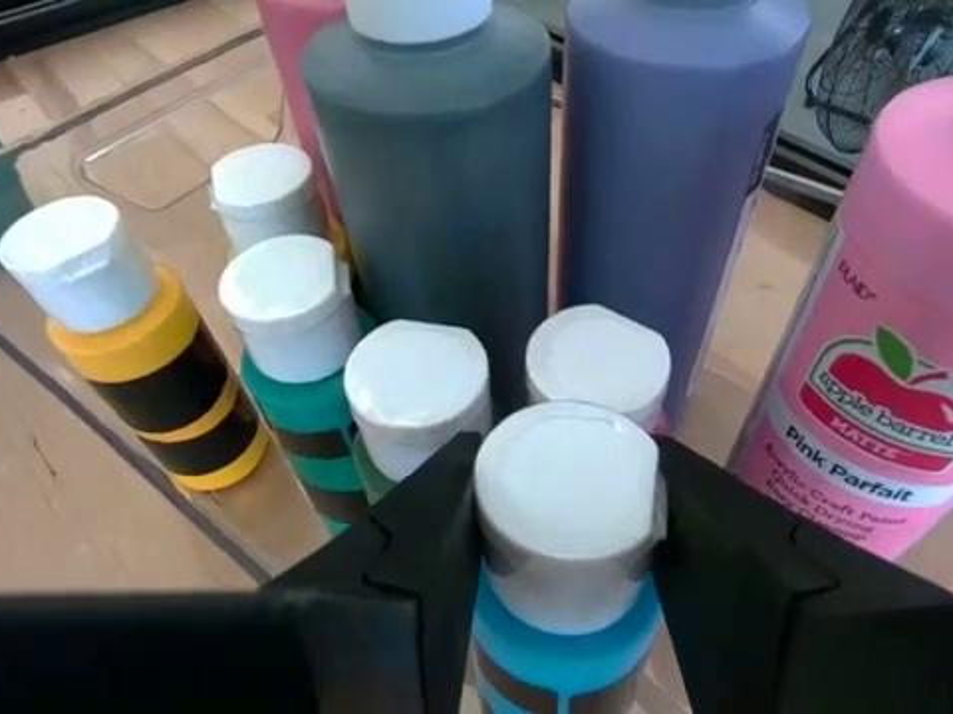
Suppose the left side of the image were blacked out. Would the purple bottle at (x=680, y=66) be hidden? No
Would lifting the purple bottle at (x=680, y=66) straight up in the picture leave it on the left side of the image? No
